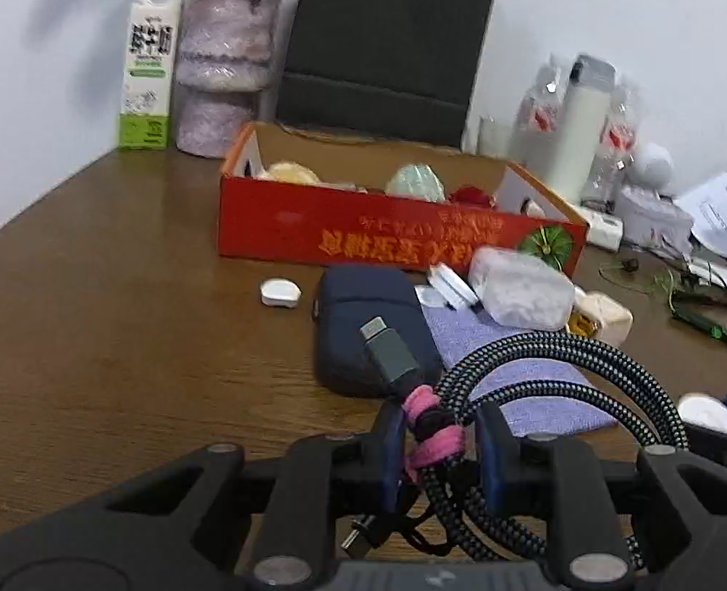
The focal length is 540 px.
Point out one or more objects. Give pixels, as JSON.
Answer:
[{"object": "coiled braided cable", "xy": [564, 374]}]

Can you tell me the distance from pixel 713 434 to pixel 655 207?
597 millimetres

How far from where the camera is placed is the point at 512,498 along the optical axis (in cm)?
9.2

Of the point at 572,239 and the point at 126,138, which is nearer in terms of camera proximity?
the point at 572,239

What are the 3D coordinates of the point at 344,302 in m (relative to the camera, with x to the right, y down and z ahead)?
(-0.013, 0.004, 0.355)

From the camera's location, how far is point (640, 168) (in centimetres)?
77.5

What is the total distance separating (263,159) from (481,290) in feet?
1.149

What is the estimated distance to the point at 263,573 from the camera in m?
0.061

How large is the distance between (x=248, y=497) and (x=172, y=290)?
317 millimetres

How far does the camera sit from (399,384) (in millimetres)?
147

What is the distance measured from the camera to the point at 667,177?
77.0 cm

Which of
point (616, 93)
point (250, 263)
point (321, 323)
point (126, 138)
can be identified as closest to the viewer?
point (321, 323)

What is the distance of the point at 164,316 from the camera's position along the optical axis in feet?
1.163

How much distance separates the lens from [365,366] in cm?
30.5

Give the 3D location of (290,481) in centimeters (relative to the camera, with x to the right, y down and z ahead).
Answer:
(-1.3, 3.1, 8.5)

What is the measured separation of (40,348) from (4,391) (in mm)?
46

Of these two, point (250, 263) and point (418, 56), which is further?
point (418, 56)

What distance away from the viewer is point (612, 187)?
2.609 feet
